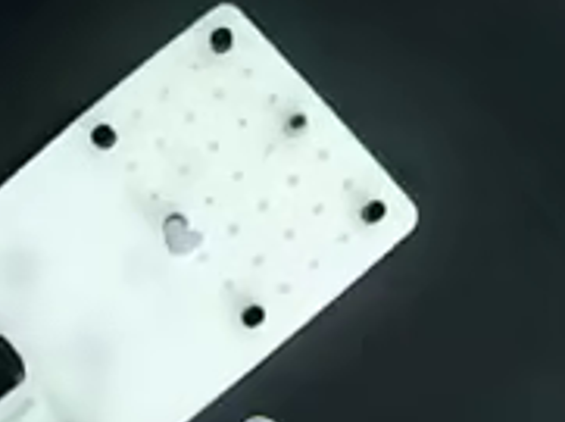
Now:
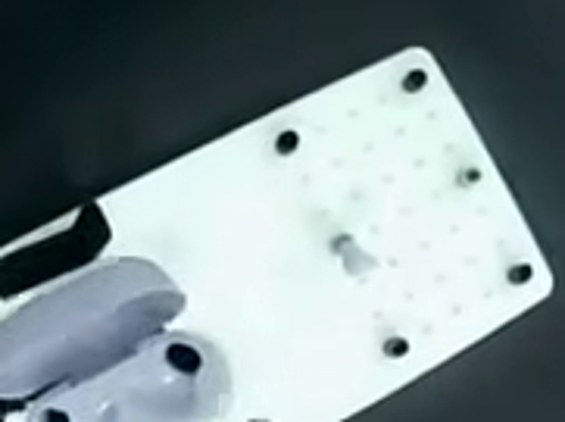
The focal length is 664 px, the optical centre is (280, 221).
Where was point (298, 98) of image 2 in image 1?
[110, 88]
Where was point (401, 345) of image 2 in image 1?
[257, 313]
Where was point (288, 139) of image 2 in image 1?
[103, 132]
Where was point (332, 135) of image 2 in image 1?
[149, 117]
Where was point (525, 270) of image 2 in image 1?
[378, 207]
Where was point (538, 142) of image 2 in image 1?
[375, 67]
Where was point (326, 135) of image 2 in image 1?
[142, 118]
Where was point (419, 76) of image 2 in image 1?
[225, 34]
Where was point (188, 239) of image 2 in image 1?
[35, 250]
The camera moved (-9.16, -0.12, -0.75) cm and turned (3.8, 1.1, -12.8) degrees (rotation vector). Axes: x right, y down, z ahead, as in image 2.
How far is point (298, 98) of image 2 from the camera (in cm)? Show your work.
Same point in image 1: (110, 88)
Lens distortion: too large to triangulate
Depth by eye ≈ 36.0 cm
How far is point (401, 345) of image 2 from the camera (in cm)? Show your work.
Same point in image 1: (257, 313)
Lens distortion: small
Without the rotation = (257, 313) rotated by (-3.8, -1.1, 12.8) degrees = (219, 349)
Shift in x = 219 - 401 = -182 px
Pixels from centre = 219 - 280 = -61 px
Depth = (focal length × move right - pixels from centre × move ahead) / shift = (664 × (-9.16) - (-61) × (-0.75)) / (-182) = (-6082.24 - 45.75) / (-182) = -6127.99 / (-182) = 33.7 cm
